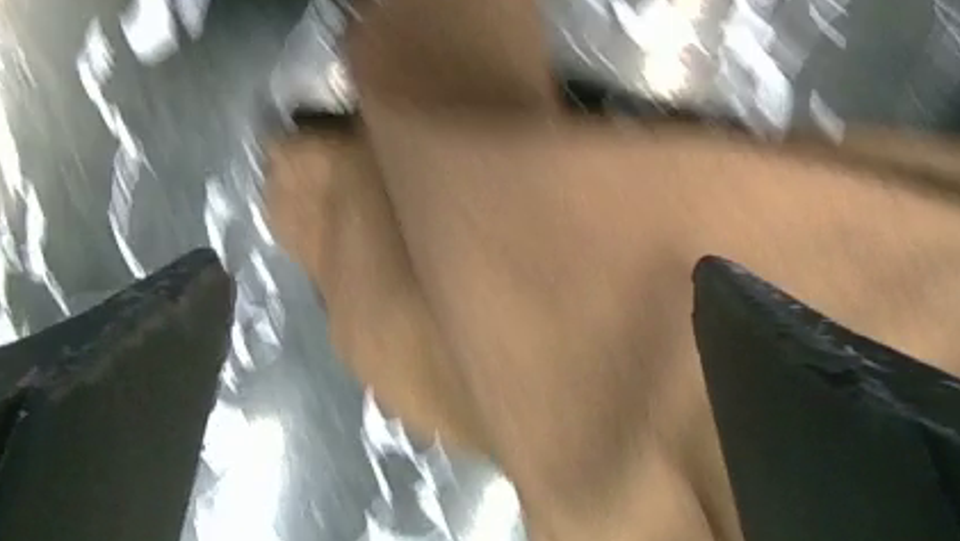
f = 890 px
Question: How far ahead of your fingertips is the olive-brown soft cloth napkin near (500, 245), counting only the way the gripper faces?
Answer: 3.3 centimeters

